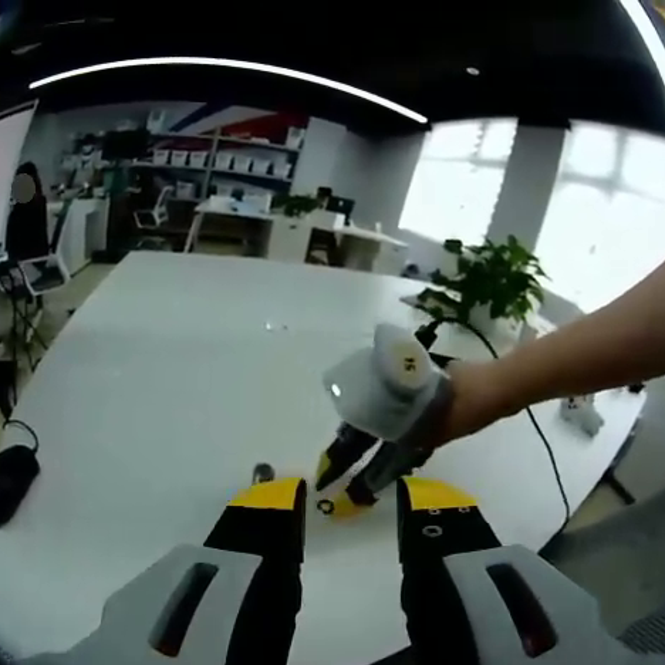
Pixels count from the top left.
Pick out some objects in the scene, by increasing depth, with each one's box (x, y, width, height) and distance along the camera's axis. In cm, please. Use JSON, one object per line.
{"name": "green potted plant", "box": [418, 236, 128, 95], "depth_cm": 89.1}
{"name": "white desk", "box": [183, 196, 90, 57], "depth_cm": 260.6}
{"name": "white desk", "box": [266, 216, 143, 60], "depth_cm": 277.7}
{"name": "green potted plant", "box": [271, 195, 49, 22], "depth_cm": 304.4}
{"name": "white office chair", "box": [134, 186, 41, 44], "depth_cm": 317.1}
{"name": "black computer monitor", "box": [325, 195, 30, 28], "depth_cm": 340.7}

